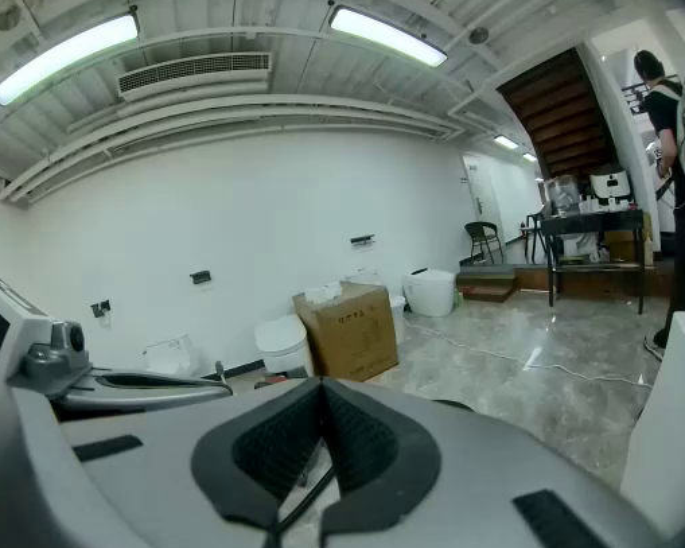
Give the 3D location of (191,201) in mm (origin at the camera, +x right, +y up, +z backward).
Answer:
(-1470, 729, -1626)

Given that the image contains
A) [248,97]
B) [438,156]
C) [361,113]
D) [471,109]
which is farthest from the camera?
[438,156]

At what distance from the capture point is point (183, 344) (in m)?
1.358

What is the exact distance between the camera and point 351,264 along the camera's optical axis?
7.717 feet

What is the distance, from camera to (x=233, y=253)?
181.0 cm

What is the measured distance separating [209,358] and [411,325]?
2.182 m

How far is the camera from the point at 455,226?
3.225 m

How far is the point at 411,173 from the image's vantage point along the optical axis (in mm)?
2804

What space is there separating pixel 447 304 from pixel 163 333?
9.982 ft

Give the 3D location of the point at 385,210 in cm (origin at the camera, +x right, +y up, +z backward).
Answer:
(56.6, 82.0, -257.3)

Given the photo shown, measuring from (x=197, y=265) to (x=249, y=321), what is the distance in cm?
75.3

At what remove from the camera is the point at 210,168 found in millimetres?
1696

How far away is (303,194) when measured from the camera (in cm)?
211.2

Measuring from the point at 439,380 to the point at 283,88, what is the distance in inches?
119.93

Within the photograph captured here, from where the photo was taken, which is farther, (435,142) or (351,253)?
(435,142)

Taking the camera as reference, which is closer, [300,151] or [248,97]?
[248,97]

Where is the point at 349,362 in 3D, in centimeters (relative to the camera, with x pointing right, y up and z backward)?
(5.4, -62.7, -137.0)

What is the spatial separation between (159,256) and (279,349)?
1527 millimetres

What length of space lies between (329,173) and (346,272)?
1192 millimetres

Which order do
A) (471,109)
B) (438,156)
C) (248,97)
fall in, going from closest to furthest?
(248,97)
(471,109)
(438,156)

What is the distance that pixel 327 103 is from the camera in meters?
1.758

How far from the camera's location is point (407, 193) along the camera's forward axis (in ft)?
9.020

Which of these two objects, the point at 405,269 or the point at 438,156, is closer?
the point at 405,269
